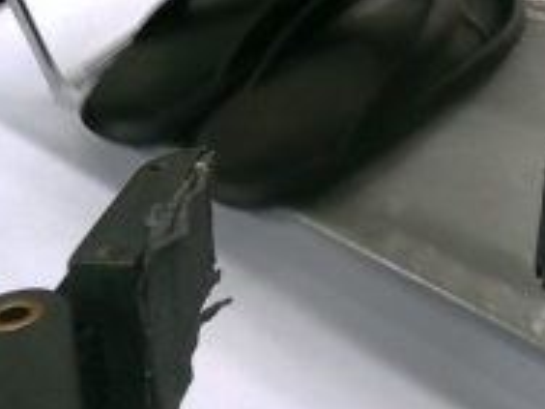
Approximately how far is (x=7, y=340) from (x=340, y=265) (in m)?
0.267

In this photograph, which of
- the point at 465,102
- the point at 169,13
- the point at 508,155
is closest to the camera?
the point at 508,155

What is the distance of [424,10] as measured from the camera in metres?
0.398

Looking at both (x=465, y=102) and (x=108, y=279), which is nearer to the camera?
(x=108, y=279)

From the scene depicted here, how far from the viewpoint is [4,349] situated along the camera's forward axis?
6.8 centimetres

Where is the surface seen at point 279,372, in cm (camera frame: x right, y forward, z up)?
(0.4, 29.8, -7.7)

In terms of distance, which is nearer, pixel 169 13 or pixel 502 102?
pixel 502 102

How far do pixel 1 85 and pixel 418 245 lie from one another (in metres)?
0.339

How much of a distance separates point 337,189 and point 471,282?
3.59 inches

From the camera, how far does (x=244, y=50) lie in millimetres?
388

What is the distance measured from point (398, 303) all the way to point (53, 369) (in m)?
0.260

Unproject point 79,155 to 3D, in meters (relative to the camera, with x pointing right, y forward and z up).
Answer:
(-0.124, 0.418, 0.033)

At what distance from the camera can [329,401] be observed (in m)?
0.285

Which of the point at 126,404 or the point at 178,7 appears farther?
the point at 178,7

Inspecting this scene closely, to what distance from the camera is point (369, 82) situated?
0.362 metres

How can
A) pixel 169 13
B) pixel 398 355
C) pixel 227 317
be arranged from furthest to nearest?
pixel 169 13
pixel 227 317
pixel 398 355

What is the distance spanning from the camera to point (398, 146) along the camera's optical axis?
0.368m

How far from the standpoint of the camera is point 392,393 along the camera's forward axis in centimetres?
28.2

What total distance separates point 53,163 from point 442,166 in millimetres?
246

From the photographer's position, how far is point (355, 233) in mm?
334

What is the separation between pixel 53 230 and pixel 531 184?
274mm

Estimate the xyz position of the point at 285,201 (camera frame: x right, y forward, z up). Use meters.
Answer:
(0.008, 0.339, 0.002)

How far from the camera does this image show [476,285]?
0.988ft
